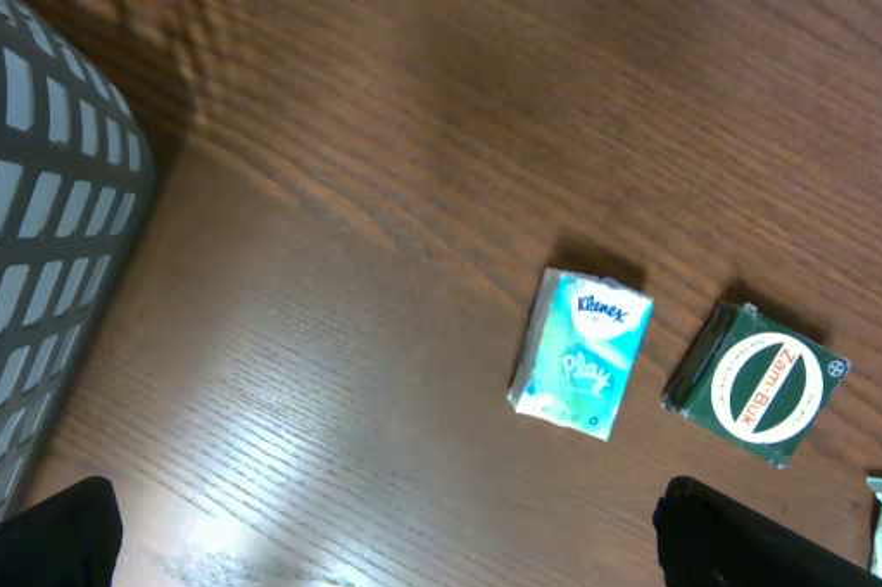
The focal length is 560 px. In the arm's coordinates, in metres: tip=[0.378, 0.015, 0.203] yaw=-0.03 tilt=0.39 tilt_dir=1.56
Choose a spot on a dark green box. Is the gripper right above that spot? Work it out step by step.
Dark green box: at (760, 380)
Spot straight below the gripper: (384, 346)
Error right in the picture ≈ 0.187 m
Error up in the picture ≈ -0.010 m
Picture right, in the arm's axes = (cos(yaw), sin(yaw)) = (cos(-0.03), sin(-0.03)) = (1.000, -0.030)
Picture up, in the arm's axes = (-sin(yaw), cos(yaw)) = (0.030, 1.000)
Move = error right × picture right + error up × picture up = 0.187 × (1.000, -0.030) + (-0.010) × (0.030, 1.000) = (0.187, -0.016) m
New position = tip + move = (0.378, 0.015) + (0.187, -0.016) = (0.565, -0.001) m
Distance to move = √(0.187² + (-0.016)²) = 0.188 m
Lined up (within 0.02 m)? 0.188 ≥ 0.02, so no
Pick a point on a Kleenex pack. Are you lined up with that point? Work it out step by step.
Kleenex pack: at (582, 353)
Spot straight below the gripper: (384, 346)
Error right in the picture ≈ 0.097 m
Error up in the picture ≈ 0.003 m
Picture right, in the arm's axes = (cos(yaw), sin(yaw)) = (cos(-0.03), sin(-0.03)) = (1.000, -0.030)
Picture up, in the arm's axes = (-sin(yaw), cos(yaw)) = (0.030, 1.000)
Move = error right × picture right + error up × picture up = 0.097 × (1.000, -0.030) + 0.003 × (0.030, 1.000) = (0.097, 0.000) m
New position = tip + move = (0.378, 0.015) + (0.097, 0.000) = (0.475, 0.015) m
Distance to move = √(0.097² + 0.000²) = 0.097 m
Lined up (within 0.02 m)? 0.097 ≥ 0.02, so no
